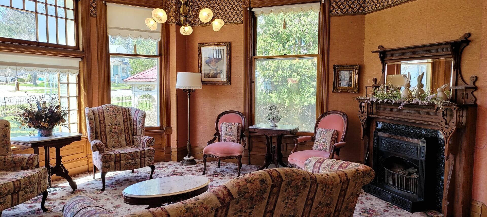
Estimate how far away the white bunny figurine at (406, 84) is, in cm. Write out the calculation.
Edge pixels: (407, 72), (406, 98)
Real span ≈ 32.4 cm
Apparent span = √((407 − 406)² + (98 − 72)²) = 26 px
Focal length ≈ 320 px
Depth = focal length × real span / apparent span = 320 × 32.4 / 26 = 398.8 cm
